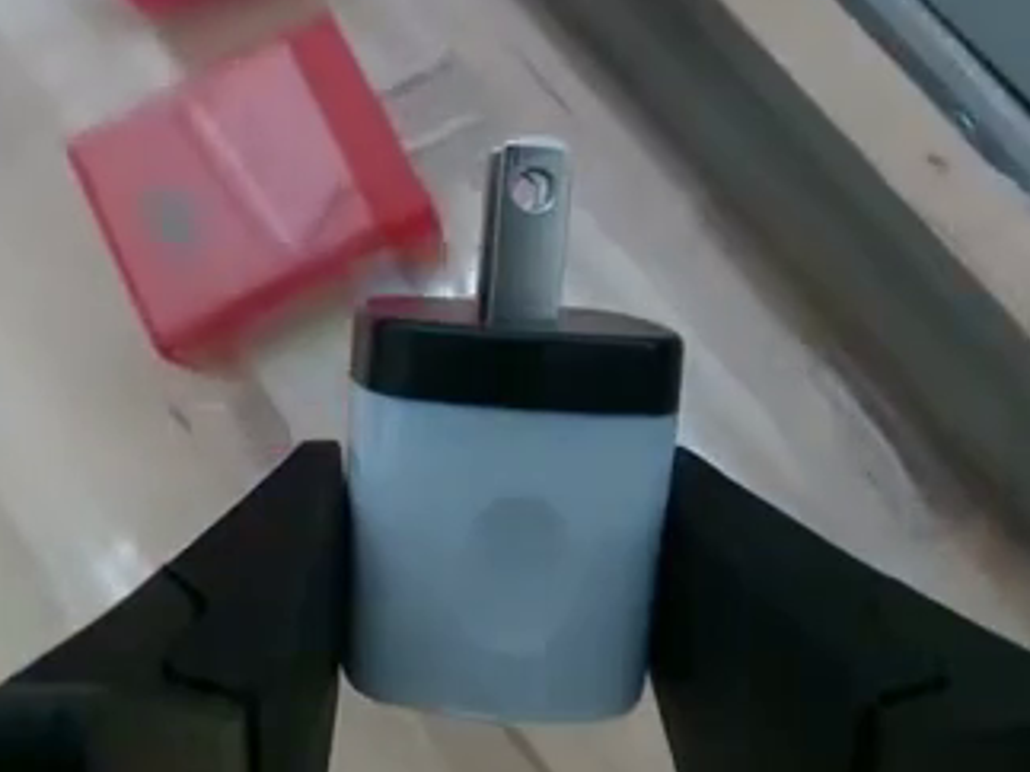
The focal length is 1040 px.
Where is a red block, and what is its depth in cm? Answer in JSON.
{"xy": [253, 189], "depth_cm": 18.3}
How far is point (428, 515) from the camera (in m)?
0.09
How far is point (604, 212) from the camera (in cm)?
20.4
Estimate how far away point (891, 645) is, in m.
0.07
